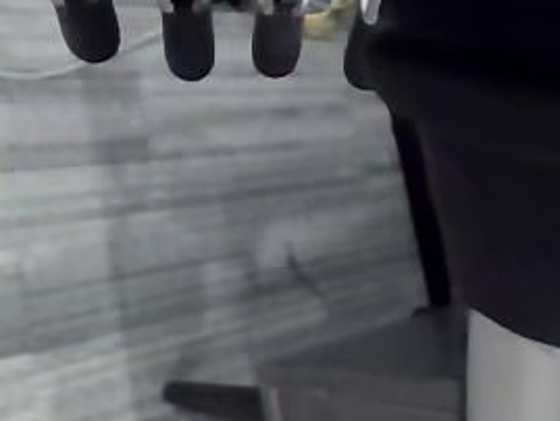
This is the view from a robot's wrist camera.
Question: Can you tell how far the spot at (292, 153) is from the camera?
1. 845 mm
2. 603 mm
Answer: 1.

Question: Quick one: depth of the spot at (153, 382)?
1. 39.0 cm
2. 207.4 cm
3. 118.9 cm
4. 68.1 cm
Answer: 4.

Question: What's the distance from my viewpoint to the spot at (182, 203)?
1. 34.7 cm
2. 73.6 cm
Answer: 2.

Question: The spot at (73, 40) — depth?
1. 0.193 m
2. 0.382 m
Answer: 1.

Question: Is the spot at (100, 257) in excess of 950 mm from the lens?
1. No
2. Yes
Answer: 1.

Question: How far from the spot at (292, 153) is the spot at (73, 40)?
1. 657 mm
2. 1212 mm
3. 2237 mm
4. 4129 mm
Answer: 1.

